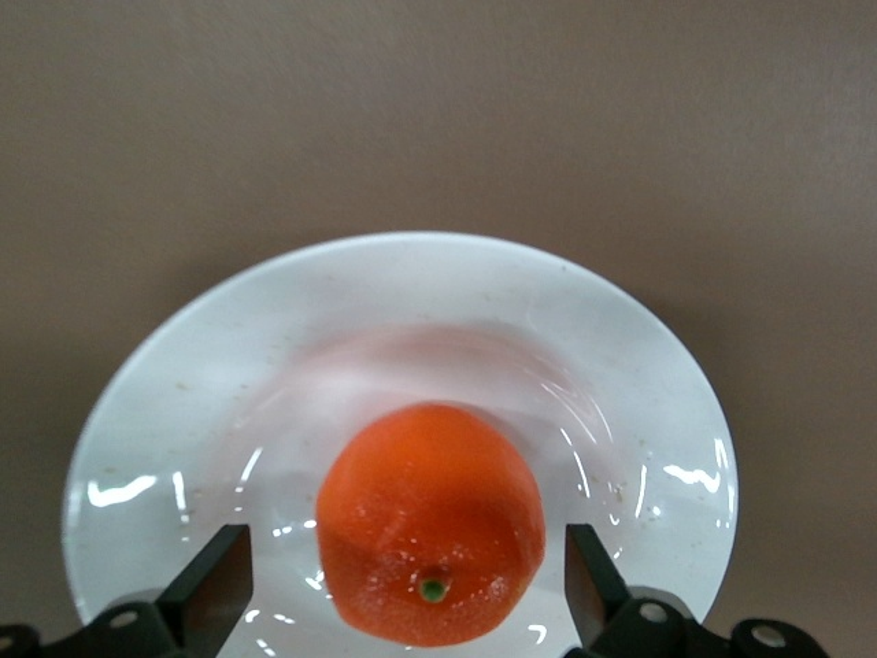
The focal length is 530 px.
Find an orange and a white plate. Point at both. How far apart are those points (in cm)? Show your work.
Orange: at (430, 521), depth ≈ 14.6 cm
White plate: at (221, 425), depth ≈ 18.0 cm
Difference across the image ≈ 7.5 cm
Depth difference = 18.0 − 14.6 = 3.4 cm
Distance = √(difference across the image² + depth difference²) = √(7.5² + 3.4²) = 8.2 cm
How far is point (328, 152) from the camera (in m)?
0.171
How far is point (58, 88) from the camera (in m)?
0.158
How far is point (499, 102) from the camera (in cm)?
17.0
